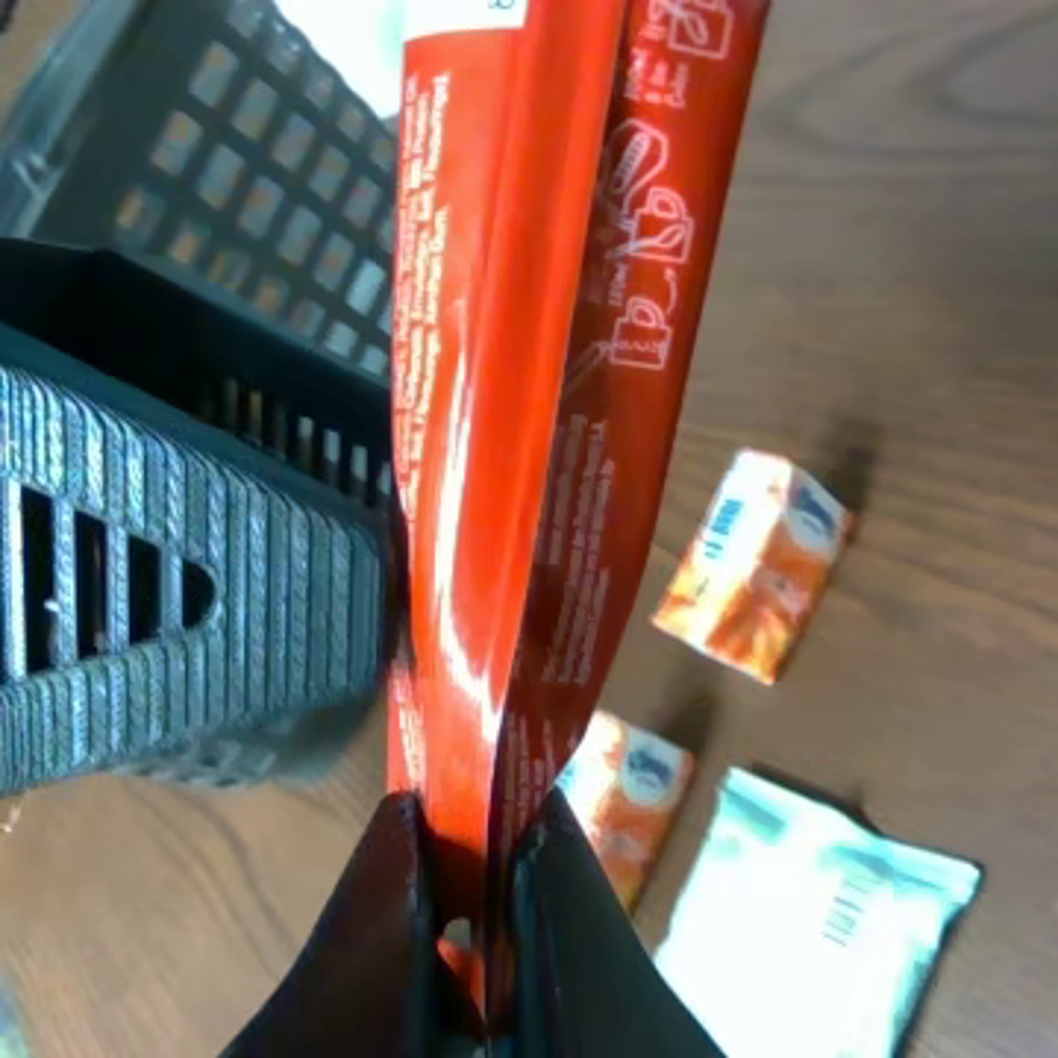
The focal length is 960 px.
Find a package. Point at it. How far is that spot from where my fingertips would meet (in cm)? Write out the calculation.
Where the fingertips would meet: at (459, 875), depth: about 9.5 cm
Package: at (742, 601), depth: about 33.7 cm
Ahead = object depth - fingertip depth = 33.7 - 9.5 = 24.2 cm
Right of the fingertips: about 10.0 cm
Down from the fingertips: about -0.8 cm
Straight-line distance = sqrt(ahead^2 + right^2 + down^2) = sqrt(24.2^2 + 10.0^2 + (-0.8)^2) = 26.2 cm
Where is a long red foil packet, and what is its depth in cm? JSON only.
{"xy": [571, 119], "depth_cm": 7.0}
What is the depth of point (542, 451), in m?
0.074
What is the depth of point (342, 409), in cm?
14.0
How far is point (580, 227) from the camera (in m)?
0.071
